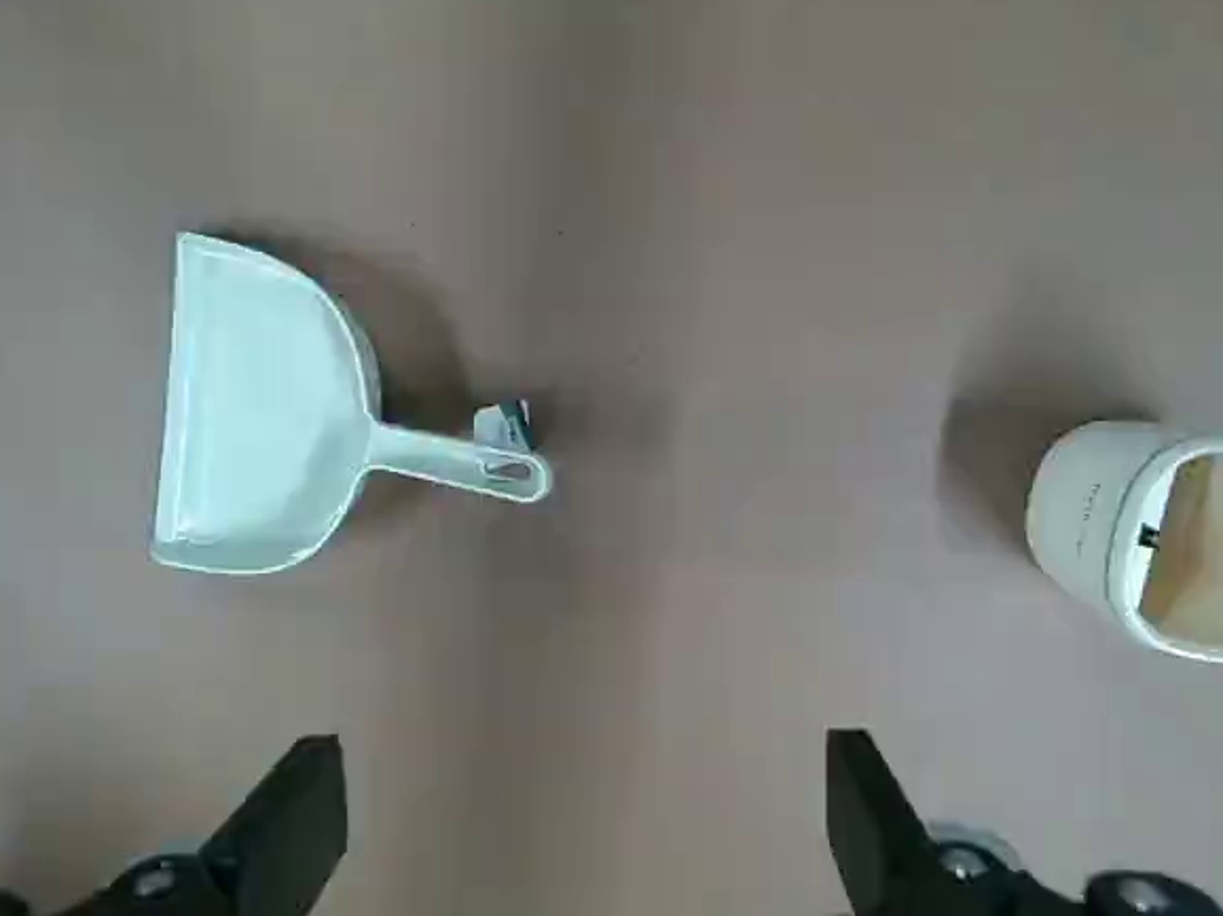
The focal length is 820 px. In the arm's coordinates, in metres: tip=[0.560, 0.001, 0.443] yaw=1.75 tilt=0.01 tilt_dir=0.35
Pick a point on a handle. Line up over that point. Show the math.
Handle: at (453, 462)
Going straight down, the gripper lands at: (626, 450)
Offset right in the image: about -0.107 m
Offset up in the image: about 0.003 m
Image right, in the arm's axes = (cos(yaw), sin(yaw)) = (cos(1.75), sin(1.75)) = (-0.178, 0.984)
Image up, in the arm's axes = (-sin(yaw), cos(yaw)) = (-0.984, -0.178)
Move = offset right * image right + offset up * image up = -0.107 * (-0.178, 0.984) + 0.003 * (-0.984, -0.178) = (0.016, -0.106) m
Target = tip + move = (0.560, 0.001) + (0.016, -0.106) = (0.576, -0.105) m
Distance to move = sqrt(0.016^2 + (-0.106)^2) = 0.107 m
Lined up before the move (within 0.02 m)? 0.107 >= 0.02, so no
